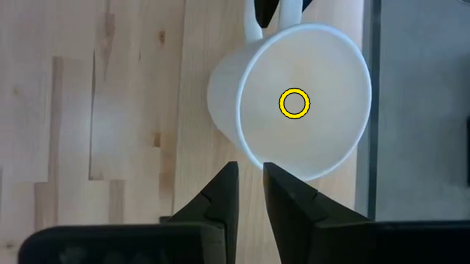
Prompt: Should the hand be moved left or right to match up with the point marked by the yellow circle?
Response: In the photo, the point marked by the yellow circle is found to the right of the gripper.

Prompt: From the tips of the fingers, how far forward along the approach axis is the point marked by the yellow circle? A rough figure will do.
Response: Counting only the direction the gripper points, the point marked by the yellow circle is ahead of the jaw tips by 8 cm.

